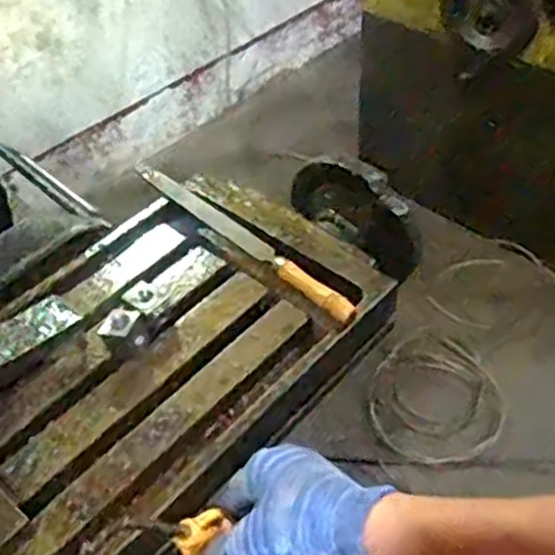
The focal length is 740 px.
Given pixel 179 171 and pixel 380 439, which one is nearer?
pixel 380 439

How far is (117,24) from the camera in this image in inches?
74.47

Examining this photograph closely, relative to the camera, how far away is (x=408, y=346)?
1.571 meters

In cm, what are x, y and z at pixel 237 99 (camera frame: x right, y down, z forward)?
(-12.5, -56.0, 231.6)

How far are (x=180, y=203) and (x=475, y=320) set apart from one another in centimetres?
121.7

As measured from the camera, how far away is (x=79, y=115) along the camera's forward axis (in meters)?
1.936

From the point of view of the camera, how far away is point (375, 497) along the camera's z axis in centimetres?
47.4

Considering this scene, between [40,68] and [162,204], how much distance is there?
1248mm

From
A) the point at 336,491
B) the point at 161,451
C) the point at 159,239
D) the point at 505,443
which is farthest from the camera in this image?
the point at 505,443

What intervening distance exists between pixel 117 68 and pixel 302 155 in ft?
1.918

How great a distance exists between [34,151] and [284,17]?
0.873m

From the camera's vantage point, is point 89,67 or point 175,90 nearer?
point 89,67

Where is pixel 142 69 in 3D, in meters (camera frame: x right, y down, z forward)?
(-0.375, -0.574, 2.021)

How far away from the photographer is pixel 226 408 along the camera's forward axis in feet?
1.870

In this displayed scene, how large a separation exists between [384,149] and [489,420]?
857 mm

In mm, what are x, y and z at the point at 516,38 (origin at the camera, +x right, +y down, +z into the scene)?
(379, -380, 1178)

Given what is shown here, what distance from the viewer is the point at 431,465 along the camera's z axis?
1.507 metres

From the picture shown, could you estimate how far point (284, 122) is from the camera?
2.135 meters

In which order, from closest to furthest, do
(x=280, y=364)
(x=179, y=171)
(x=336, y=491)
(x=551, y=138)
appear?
(x=336, y=491)
(x=280, y=364)
(x=551, y=138)
(x=179, y=171)

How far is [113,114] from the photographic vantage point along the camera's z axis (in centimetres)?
201.7

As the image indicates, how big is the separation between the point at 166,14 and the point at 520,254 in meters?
1.120

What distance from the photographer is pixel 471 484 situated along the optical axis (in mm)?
1482

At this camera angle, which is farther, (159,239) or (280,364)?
(159,239)
